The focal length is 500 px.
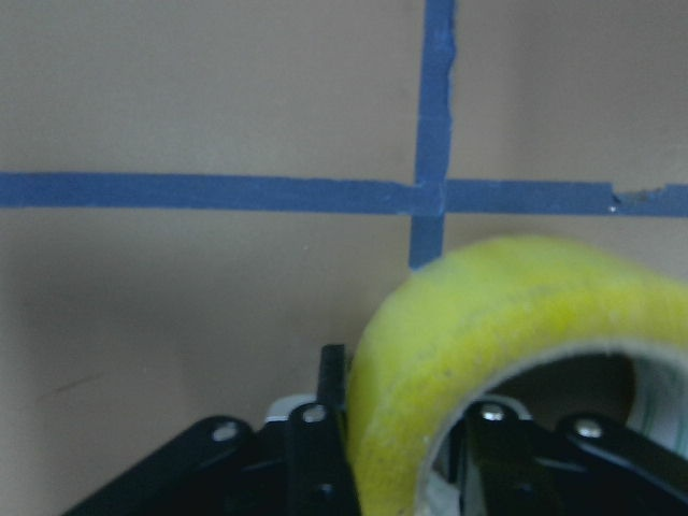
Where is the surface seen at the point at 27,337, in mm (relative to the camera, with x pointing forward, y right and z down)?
(153, -100, 25)

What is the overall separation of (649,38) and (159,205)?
0.14 metres

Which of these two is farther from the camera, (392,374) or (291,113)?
(291,113)

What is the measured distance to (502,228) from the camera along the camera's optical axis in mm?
149

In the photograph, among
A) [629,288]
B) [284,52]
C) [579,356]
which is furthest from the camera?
[579,356]

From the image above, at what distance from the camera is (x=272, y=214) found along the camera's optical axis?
14.6cm

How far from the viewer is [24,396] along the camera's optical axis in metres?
0.16

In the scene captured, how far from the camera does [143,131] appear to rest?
14.0cm

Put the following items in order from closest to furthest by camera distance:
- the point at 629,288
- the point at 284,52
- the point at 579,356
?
the point at 629,288 → the point at 284,52 → the point at 579,356

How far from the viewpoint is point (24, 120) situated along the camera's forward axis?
0.14m

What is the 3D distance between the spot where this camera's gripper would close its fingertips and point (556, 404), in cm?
5.5

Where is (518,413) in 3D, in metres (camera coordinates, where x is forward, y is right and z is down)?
(0.113, 0.037, 0.035)

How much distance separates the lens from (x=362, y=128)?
141mm

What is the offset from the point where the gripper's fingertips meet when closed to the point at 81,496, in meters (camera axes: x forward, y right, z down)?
(0.008, -0.102, 0.042)

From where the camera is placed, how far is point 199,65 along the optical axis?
0.14m

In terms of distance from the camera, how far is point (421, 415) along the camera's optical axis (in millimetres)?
105

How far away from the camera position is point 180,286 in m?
0.15

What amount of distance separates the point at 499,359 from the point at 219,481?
6.2 cm

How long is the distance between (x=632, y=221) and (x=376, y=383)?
0.10m

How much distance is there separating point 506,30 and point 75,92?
0.12 meters

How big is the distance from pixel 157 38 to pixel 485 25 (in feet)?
0.29

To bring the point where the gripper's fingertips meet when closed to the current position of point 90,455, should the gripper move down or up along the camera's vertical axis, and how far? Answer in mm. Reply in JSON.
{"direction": "down", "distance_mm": 27}

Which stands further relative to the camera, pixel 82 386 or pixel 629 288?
pixel 82 386

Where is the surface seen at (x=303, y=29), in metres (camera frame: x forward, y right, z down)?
(0.134, -0.013, -0.061)

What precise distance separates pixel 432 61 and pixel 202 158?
69 mm

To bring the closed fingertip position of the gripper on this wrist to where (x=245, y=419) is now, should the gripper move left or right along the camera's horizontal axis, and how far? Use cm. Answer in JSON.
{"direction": "left", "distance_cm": 4.6}

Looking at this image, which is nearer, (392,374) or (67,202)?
(392,374)
